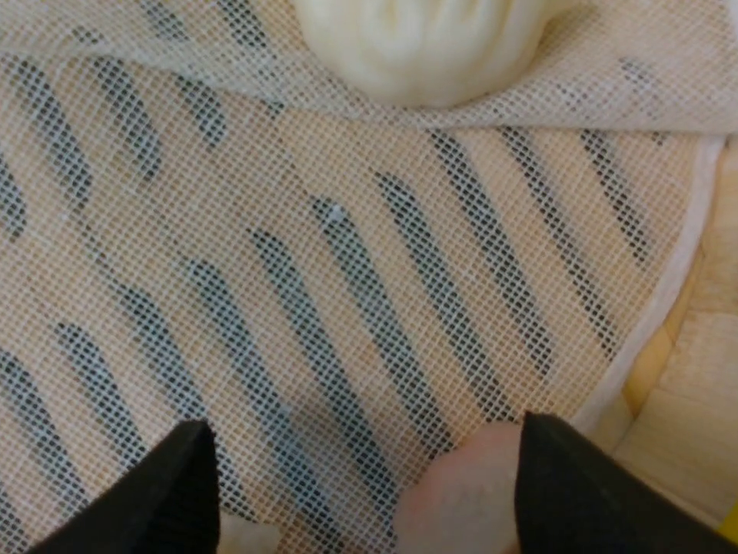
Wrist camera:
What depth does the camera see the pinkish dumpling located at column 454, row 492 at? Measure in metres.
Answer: 0.136 metres
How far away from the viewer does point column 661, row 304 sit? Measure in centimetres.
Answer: 14.4 centimetres
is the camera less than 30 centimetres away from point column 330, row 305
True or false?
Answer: true
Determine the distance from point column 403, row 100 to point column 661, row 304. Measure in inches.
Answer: 2.6 inches
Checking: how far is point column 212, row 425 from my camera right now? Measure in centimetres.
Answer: 13.3 centimetres
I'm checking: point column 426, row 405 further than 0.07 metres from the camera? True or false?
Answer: true
